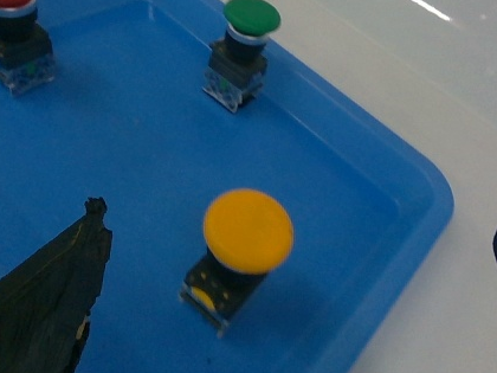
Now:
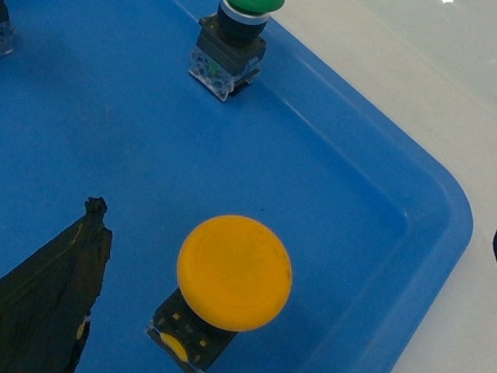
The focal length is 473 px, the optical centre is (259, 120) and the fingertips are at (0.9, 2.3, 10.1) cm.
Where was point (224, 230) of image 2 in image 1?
[238, 200]
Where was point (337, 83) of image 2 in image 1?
[333, 92]
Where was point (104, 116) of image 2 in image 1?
[133, 128]
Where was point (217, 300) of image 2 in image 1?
[235, 249]
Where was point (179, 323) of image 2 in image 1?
[206, 281]
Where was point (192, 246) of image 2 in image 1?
[213, 213]
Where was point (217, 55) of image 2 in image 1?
[226, 72]
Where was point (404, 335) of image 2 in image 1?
[391, 297]
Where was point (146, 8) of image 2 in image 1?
[162, 37]
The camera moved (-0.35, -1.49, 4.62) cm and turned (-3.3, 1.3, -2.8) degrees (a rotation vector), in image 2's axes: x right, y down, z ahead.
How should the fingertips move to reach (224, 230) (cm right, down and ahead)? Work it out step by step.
In image 1: (238, 200)
Lens distortion: small
With the camera's turn undone = (238, 200) rotated by (3.3, -1.3, 2.8) degrees = (224, 171)
Disparity in y = 171 − 230 = -59 px
Pixels from centre = 171 − 120 = 51 px
Depth = (focal length × move down − pixels from centre × move ahead) ÷ disparity = (473 × (-1.49) − 51 × 4.62) ÷ (-59) = (-704.77 − 235.62) ÷ (-59) = -940.39 ÷ (-59) = 15.9 cm
Right of the camera = (x − centre x) × depth ÷ focal length = (224 − 259) × 15.9 ÷ 473 = -1.2 cm
Down from the camera = (y − centre y) × depth ÷ focal length = (230 − 120) × 15.9 ÷ 473 = 3.7 cm
From the fingertips = (right, down, depth) − fingertips = (-1.2, 3.7, 15.9) − (0.9, 2.3, 10.1) = (-2.1, 1.4, 5.8) cm
Between the fingers? no
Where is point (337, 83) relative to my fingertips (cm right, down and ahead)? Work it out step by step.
In image 1: (333, 92)
Lens distortion: small
With the camera's turn undone = (333, 92) rotated by (3.3, -1.3, 2.8) degrees = (324, 68)
Disparity in y = 68 − 83 = -15 px
Pixels from centre = 68 − 120 = -52 px
Depth = (focal length × move down − pixels from centre × move ahead) ÷ disparity = (473 × (-1.49) − (-52) × 4.62) ÷ (-15) = (-704.77 − (-240.24)) ÷ (-15) = -464.53 ÷ (-15) = 31.0 cm
Right of the camera = (x − centre x) × depth ÷ focal length = (337 − 259) × 31.0 ÷ 473 = 5.1 cm
Down from the camera = (y − centre y) × depth ÷ focal length = (83 − 120) × 31.0 ÷ 473 = -2.4 cm
From the fingertips = (right, down, depth) − fingertips = (5.1, -2.4, 31.0) − (0.9, 2.3, 10.1) = (4.2, -4.7, 20.9) cm
Between the fingers? no
